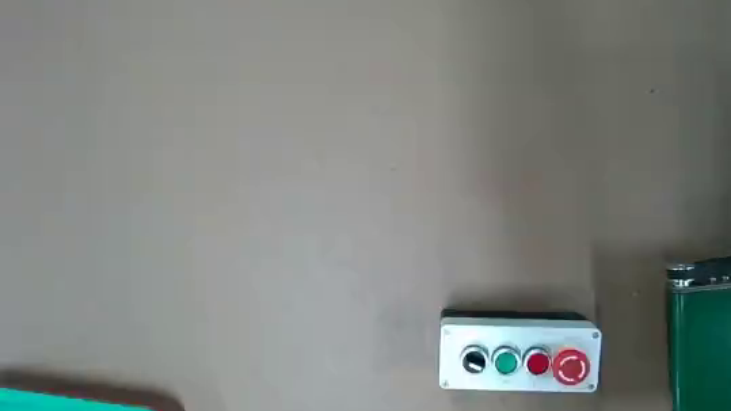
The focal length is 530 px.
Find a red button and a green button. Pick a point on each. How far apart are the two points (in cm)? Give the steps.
Red button: at (571, 362), depth ≈ 54.0 cm
Green button: at (507, 360), depth ≈ 54.9 cm
Gap across the image ≈ 6.4 cm
Depth gap = 54.9 - 54.0 = 0.9 cm
Distance = √(gap across the image² + depth gap²) = √(6.4² + 0.9²) = 6.5 cm
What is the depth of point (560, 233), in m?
0.606
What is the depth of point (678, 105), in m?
0.585
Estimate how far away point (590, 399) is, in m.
0.636
